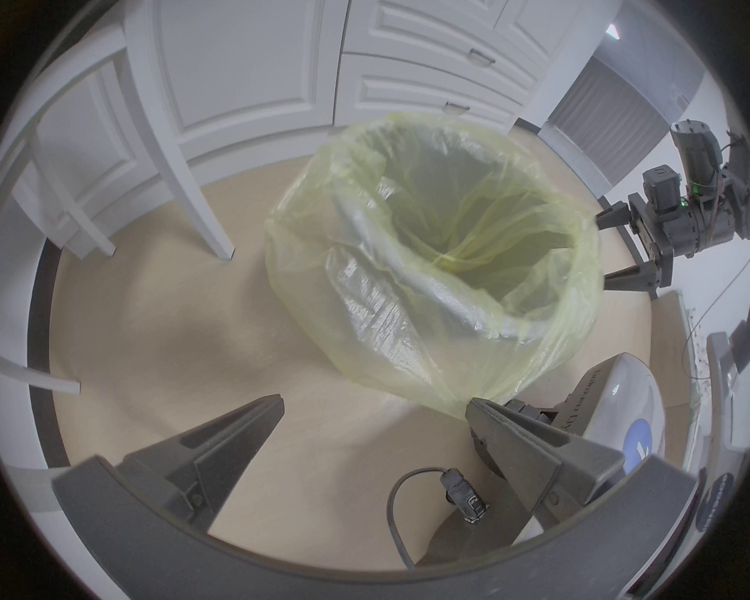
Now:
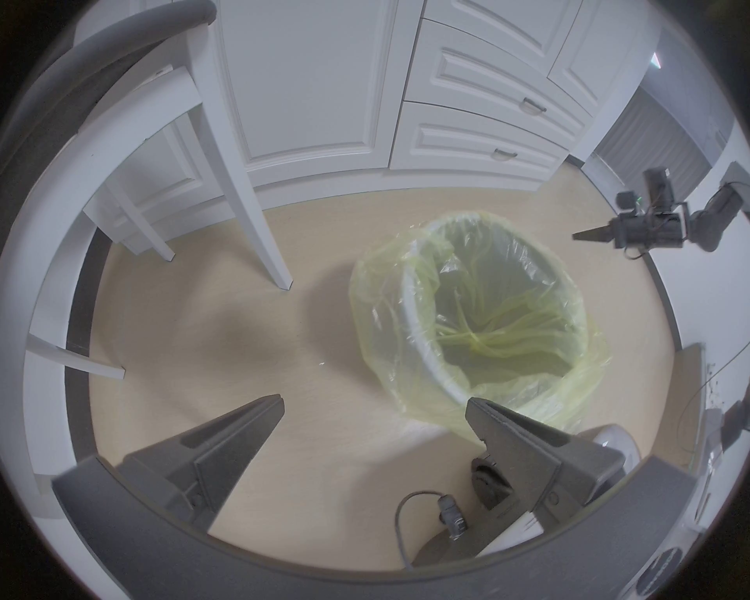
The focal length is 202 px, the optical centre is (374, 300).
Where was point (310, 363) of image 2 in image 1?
[262, 336]
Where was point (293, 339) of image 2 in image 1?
[240, 312]
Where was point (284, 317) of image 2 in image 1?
[228, 289]
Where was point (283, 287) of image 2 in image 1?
[224, 257]
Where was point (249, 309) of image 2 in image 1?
[190, 288]
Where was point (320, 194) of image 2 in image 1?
[262, 161]
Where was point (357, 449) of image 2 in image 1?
[332, 431]
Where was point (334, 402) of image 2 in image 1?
[295, 378]
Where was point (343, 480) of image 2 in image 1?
[323, 471]
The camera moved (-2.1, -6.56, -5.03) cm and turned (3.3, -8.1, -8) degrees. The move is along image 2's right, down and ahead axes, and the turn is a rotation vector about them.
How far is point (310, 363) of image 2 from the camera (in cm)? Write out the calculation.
Match in image 1: (262, 336)
Lens distortion: too large to triangulate
Depth ≈ 35.3 cm
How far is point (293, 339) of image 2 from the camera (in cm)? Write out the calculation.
Match in image 1: (240, 312)
Lens distortion: too large to triangulate
Depth ≈ 36.6 cm
